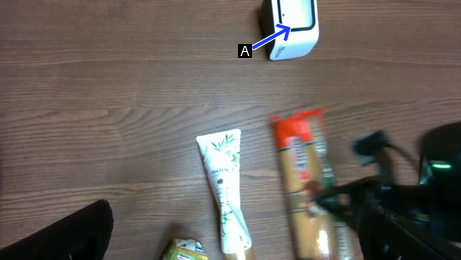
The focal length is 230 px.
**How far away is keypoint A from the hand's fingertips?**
15.6 inches

